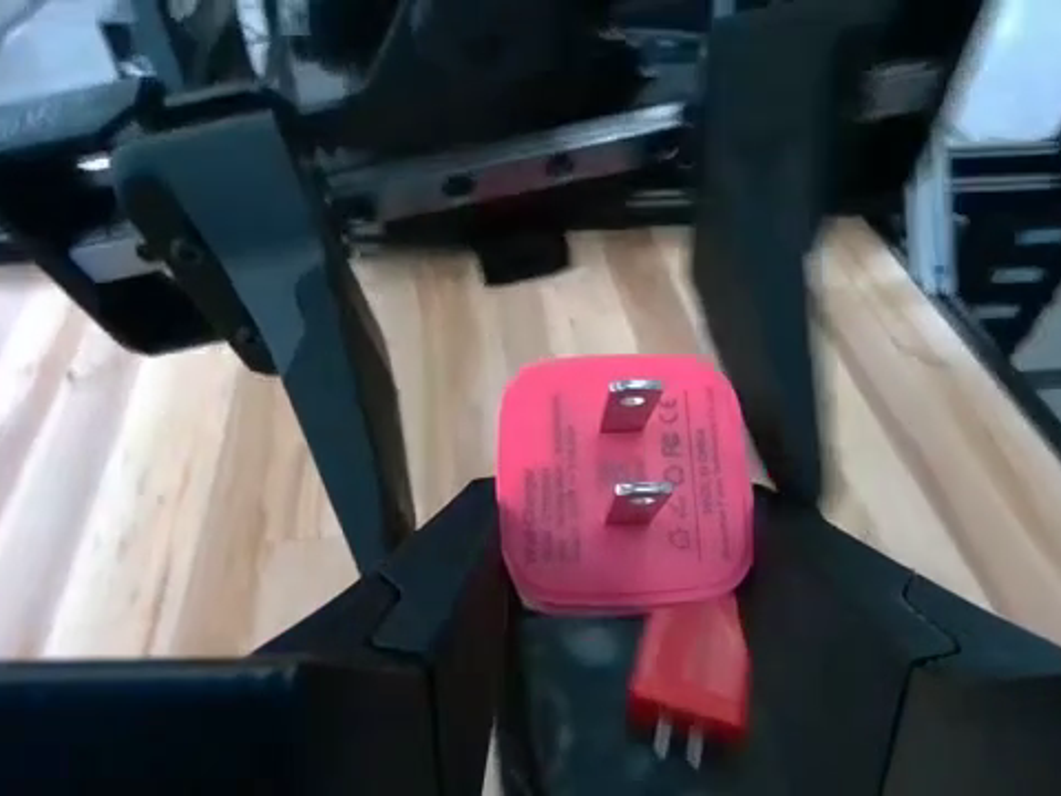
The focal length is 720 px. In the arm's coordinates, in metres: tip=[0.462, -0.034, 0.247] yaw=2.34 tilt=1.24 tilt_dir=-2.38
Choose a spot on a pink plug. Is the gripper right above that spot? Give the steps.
Pink plug: at (626, 487)
Spot straight below the gripper: (625, 528)
Error right in the image ≈ -0.002 m
Error up in the image ≈ -0.009 m (measured parallel to the ground, though from here the point appears above the landing spot)
Image right, in the arm's axes = (cos(yaw), sin(yaw)) = (cos(2.34), sin(2.34)) = (-0.696, 0.718)
Image up, in the arm's axes = (-sin(yaw), cos(yaw)) = (-0.718, -0.696)
Move = error right · image right + error up · image up = -0.002 · (-0.696, 0.718) + (-0.009) · (-0.718, -0.696) = (0.008, 0.005) m
Target = tip + move = (0.462, -0.034) + (0.008, 0.005) = (0.470, -0.029) m
Distance to move = √(0.008² + 0.005²) = 0.009 m
Lined up (within 0.02 m)? 0.009 < 0.02, so yes
